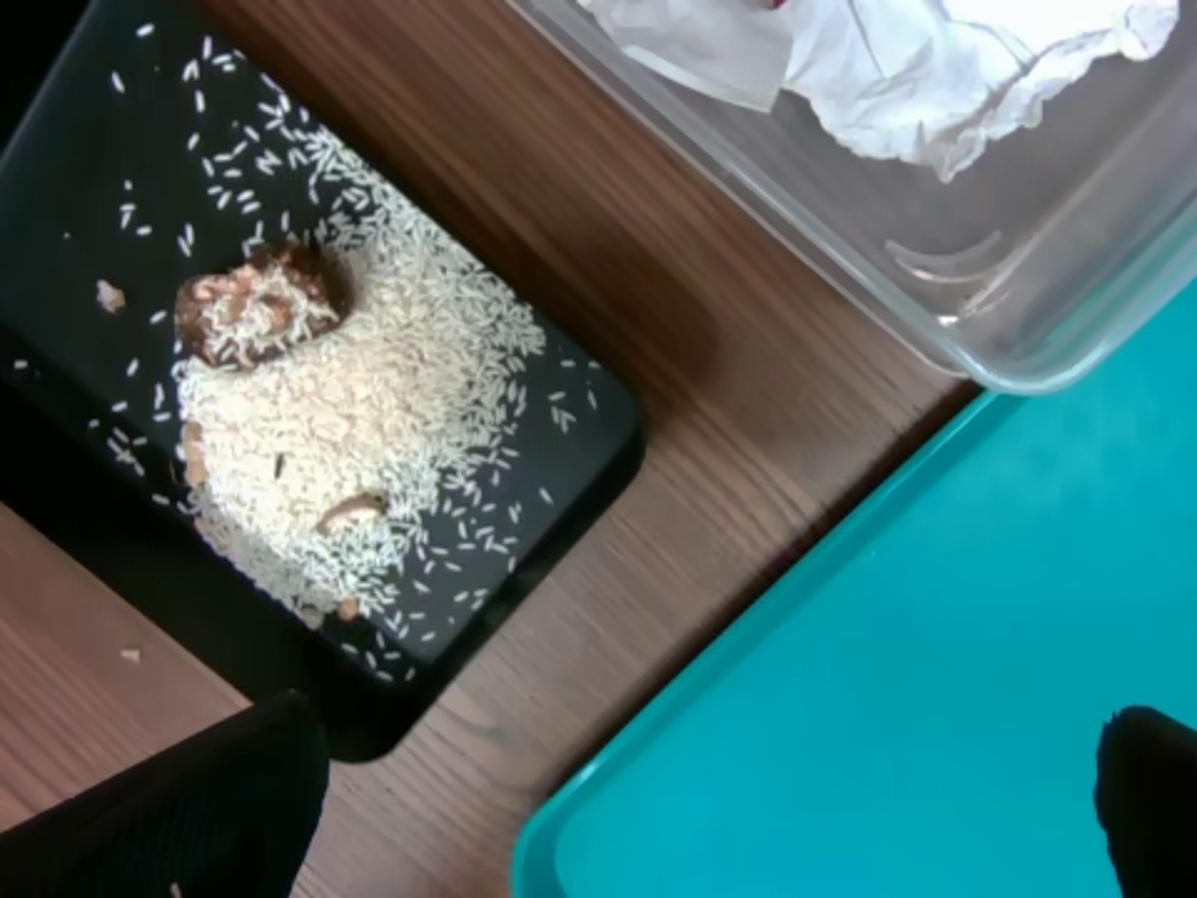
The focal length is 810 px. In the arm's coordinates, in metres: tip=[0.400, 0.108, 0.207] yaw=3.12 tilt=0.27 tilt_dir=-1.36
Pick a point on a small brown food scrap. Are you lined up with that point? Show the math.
Small brown food scrap: at (255, 310)
Where the gripper would land: (749, 431)
Offset right in the picture ≈ -0.174 m
Offset up in the picture ≈ 0.044 m
Picture right, in the arm's axes = (cos(yaw), sin(yaw)) = (cos(3.12), sin(3.12)) = (-1.000, 0.022)
Picture up, in the arm's axes = (-sin(yaw), cos(yaw)) = (-0.022, -1.000)
Move = offset right * picture right + offset up * picture up = -0.174 * (-1.000, 0.022) + 0.044 * (-0.022, -1.000) = (0.173, -0.048) m
New position = tip + move = (0.400, 0.108) + (0.173, -0.048) = (0.573, 0.060) m
Length of the move = sqrt(0.173^2 + (-0.048)^2) = 0.180 m
Lined up (within 0.02 m)? 0.180 >= 0.02, so no
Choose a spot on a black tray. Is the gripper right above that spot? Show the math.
Black tray: at (23, 220)
Where the gripper would land: (749, 431)
Offset right in the picture ≈ -0.283 m
Offset up in the picture ≈ 0.078 m
Picture right, in the arm's axes = (cos(yaw), sin(yaw)) = (cos(3.12), sin(3.12)) = (-1.000, 0.022)
Picture up, in the arm's axes = (-sin(yaw), cos(yaw)) = (-0.022, -1.000)
Move = offset right * picture right + offset up * picture up = -0.283 * (-1.000, 0.022) + 0.078 * (-0.022, -1.000) = (0.281, -0.084) m
New position = tip + move = (0.400, 0.108) + (0.281, -0.084) = (0.681, 0.024) m
Length of the move = sqrt(0.281^2 + (-0.084)^2) = 0.293 m
Lined up (within 0.02 m)? 0.293 >= 0.02, so no
